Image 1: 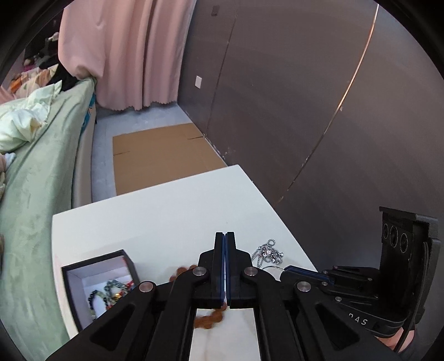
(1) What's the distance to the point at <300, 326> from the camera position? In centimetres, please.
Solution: About 4.6 cm.
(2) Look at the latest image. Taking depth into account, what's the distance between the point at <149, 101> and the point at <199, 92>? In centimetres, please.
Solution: About 54.8 cm.
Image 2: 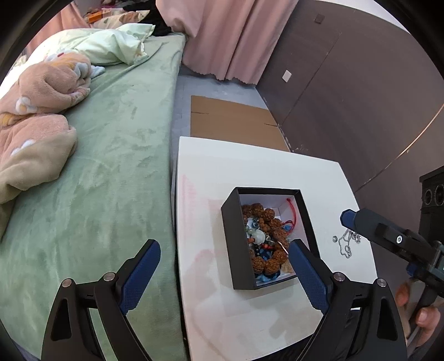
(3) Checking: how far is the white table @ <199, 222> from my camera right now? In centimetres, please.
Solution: About 22.3 cm.
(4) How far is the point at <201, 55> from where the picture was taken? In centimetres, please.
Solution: About 111.7 cm.
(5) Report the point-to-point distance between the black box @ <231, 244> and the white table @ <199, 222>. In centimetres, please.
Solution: About 5.3 cm.
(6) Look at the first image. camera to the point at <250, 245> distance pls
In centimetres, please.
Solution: About 28.3 cm.
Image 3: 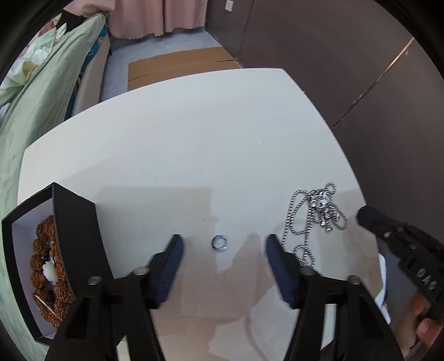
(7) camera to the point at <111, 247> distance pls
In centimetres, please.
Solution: About 11.7 cm.
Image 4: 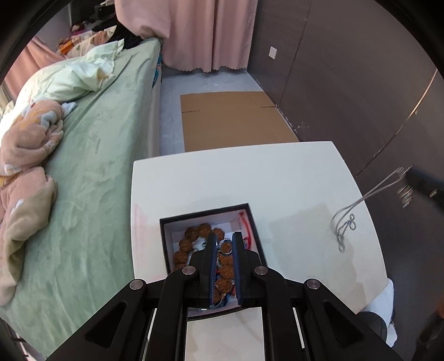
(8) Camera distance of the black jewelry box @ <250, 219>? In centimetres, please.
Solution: About 19.2 cm.
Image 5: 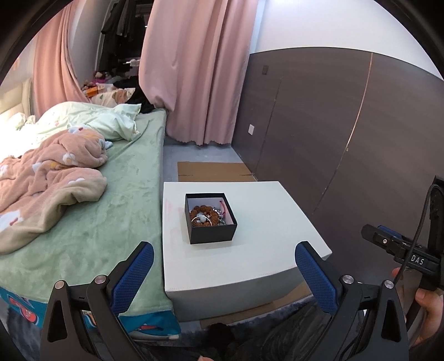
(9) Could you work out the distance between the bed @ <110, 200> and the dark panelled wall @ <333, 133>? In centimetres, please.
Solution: About 100.3 cm.
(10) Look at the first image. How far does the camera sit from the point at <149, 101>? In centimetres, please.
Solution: About 130.1 cm.
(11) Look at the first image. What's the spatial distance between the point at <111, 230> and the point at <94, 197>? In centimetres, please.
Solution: About 69.8 cm.
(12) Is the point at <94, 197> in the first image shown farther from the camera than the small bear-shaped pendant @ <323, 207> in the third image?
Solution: Yep.
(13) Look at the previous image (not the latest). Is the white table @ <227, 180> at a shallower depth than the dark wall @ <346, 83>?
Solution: Yep.
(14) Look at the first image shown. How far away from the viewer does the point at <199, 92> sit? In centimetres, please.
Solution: About 111.9 cm.
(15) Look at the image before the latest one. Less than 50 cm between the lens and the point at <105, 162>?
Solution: Yep.
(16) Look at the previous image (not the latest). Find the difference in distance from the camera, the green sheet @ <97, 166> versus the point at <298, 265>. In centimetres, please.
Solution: About 5.1 cm.
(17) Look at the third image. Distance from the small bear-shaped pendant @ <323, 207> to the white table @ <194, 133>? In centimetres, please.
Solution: About 14.8 cm.
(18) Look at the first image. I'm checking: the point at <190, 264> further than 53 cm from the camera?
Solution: Nope.
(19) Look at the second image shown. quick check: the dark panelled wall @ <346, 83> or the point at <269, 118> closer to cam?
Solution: The dark panelled wall @ <346, 83>.
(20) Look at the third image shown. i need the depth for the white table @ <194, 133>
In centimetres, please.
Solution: About 15.6 cm.
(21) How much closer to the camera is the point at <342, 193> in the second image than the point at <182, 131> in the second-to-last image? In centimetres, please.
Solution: 56.9 cm.
